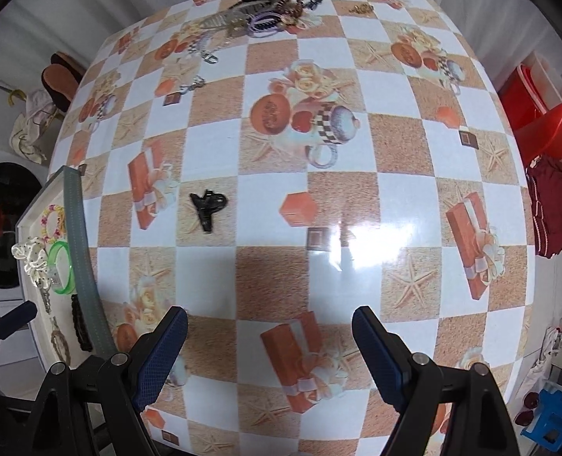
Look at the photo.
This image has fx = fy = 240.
At what distance from the camera does pixel [124, 99] appear? (in centimetres) Tell me briefly.
From where the picture was taken, pixel [124, 99] is about 27.1cm away.

From where the camera stands, is pixel [76, 347] or pixel [406, 305] closer? Tell me briefly.
Comparing how far pixel [76, 347] and pixel [406, 305] are from the camera, the nearer is pixel [406, 305].

In this picture, how far from the camera is pixel [365, 418]? (in centimetres) Tell me briefly.
From where the picture was taken, pixel [365, 418] is about 17.0cm away.

Find the depth of pixel [204, 214]. (in centimetres) Tell me briefly.
The range from the camera to pixel [204, 214] is 21.5cm.

Guess how far pixel [256, 246] is from the lens. (in centimetres) Tell me briefly.
Pixel [256, 246] is at a depth of 21.0cm.

Is pixel [189, 176] at less than 41cm from the camera?
yes

How much distance lies between pixel [406, 305] and pixel [189, 176], point to point? (in centimetres) Tell me briefly.
The Euclidean distance from pixel [406, 305] to pixel [189, 176] measures 24.3cm.

